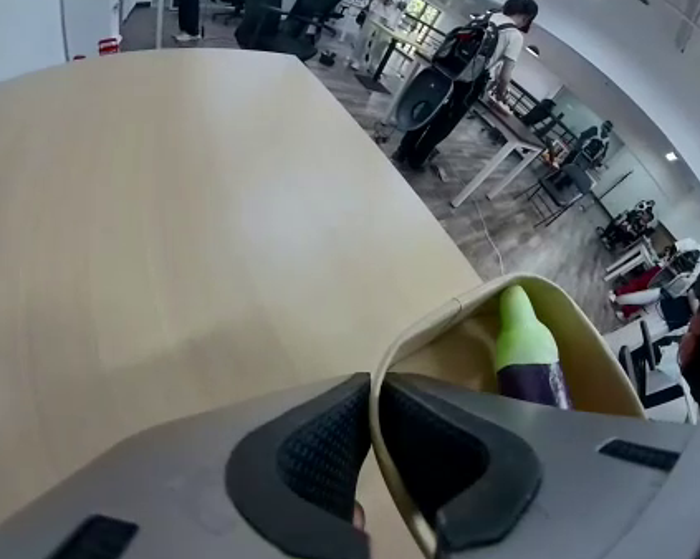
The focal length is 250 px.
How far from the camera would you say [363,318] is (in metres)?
0.27

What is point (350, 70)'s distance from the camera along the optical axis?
2.60m

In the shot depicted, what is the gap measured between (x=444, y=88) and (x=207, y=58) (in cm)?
131.1

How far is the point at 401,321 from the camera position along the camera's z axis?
28.8 cm

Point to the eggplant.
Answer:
(530, 356)

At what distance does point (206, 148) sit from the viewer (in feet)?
0.98

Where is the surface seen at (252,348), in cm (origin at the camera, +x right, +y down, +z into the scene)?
(-8.7, 6.2, 21.8)

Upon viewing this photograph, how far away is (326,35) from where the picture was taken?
3.13 m

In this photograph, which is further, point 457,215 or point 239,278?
point 457,215

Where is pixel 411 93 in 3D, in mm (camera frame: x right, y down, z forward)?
(382, -1189, 1316)

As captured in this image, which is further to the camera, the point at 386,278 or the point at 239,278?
the point at 386,278

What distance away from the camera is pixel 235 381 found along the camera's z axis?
0.20 meters

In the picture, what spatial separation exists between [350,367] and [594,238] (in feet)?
17.95

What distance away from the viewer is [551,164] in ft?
9.88

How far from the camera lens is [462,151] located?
2.53m

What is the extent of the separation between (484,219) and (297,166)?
80.41 inches

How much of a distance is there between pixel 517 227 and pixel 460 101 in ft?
4.74

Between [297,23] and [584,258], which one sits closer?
[297,23]
